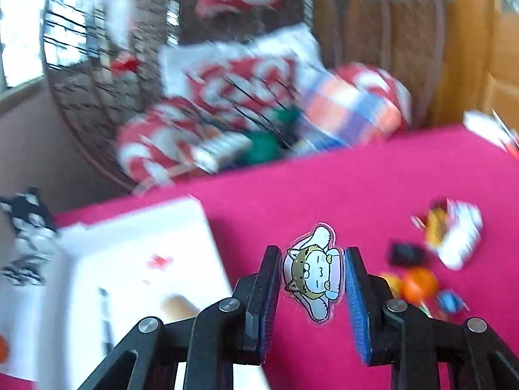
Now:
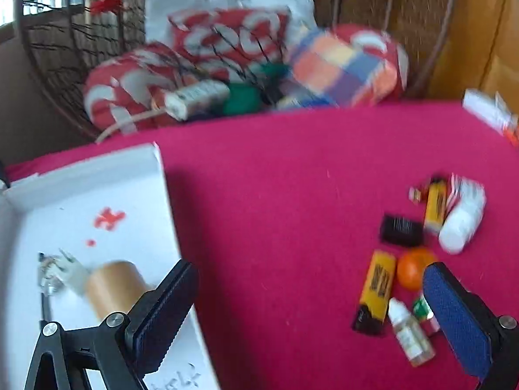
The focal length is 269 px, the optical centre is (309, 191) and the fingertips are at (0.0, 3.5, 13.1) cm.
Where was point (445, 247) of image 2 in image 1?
[447, 265]
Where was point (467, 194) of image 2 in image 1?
[463, 216]
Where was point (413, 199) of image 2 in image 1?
[417, 226]
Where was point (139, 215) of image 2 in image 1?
[186, 257]
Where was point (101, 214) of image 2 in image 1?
[151, 258]
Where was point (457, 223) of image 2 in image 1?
[455, 243]
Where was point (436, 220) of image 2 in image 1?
[437, 242]
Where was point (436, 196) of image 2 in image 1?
[436, 221]
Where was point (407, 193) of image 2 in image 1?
[411, 221]
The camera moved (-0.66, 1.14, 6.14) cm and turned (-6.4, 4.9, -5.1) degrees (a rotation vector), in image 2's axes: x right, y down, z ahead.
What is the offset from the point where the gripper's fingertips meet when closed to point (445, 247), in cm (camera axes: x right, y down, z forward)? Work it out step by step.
Match in image 1: (447, 265)
Lens distortion: too large to triangulate
Depth: about 26.1 cm
Right of the camera: about 14.7 cm
Down from the camera: about 6.1 cm
From the fingertips = (right, down, depth) - fingertips = (14.7, 6.1, 26.1) - (0.0, 3.5, 13.1) = (14.7, 2.6, 13.0) cm
Is that point where the fingertips would close? no
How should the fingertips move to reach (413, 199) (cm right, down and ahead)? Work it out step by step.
Match in image 1: (417, 226)
Lens distortion: too large to triangulate
Depth: about 32.2 cm
Right of the camera: about 13.1 cm
Down from the camera: about 1.1 cm
From the fingertips = (right, down, depth) - fingertips = (13.1, 1.1, 32.2) - (0.0, 3.5, 13.1) = (13.1, -2.4, 19.1) cm
Is that point where the fingertips would close? no
